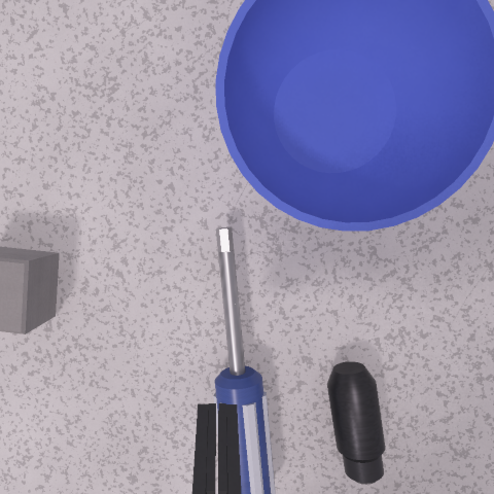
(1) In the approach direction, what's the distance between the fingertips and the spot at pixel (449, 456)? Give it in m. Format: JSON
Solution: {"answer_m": 0.04}
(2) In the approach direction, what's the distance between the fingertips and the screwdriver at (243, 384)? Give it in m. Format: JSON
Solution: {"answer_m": 0.04}
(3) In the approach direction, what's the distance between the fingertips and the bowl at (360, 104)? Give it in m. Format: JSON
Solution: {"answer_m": 0.09}
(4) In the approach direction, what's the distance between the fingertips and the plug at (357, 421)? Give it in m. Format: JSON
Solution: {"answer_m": 0.03}
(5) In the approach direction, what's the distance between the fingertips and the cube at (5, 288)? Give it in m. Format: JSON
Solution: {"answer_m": 0.04}
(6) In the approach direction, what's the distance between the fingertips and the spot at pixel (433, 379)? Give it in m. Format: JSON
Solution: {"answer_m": 0.05}
